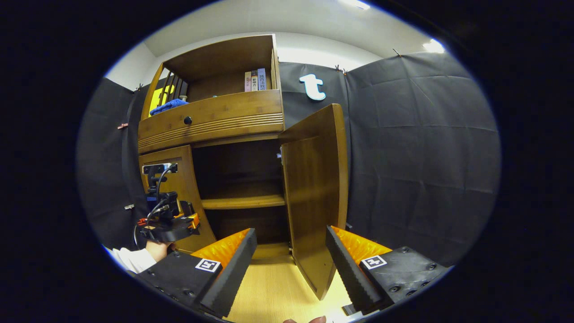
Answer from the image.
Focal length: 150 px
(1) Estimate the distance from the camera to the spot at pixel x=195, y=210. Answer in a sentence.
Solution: The spot at pixel x=195, y=210 sits about 39.1 centimeters away.
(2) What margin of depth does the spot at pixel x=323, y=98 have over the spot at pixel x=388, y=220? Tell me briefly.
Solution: 23.4 centimeters behind.
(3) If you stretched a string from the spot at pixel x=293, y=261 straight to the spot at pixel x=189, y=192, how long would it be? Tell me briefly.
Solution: ~56.0 centimeters
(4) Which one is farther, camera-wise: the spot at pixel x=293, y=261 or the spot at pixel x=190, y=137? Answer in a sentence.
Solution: The spot at pixel x=293, y=261 is further away.
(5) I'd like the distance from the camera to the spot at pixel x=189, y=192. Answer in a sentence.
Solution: It's about 38.1 centimeters away.
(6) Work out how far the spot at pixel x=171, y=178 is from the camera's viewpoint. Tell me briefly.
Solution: Maybe 36.4 centimeters.
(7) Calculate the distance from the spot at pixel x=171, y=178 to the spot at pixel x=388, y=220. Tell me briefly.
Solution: ~128.9 centimeters
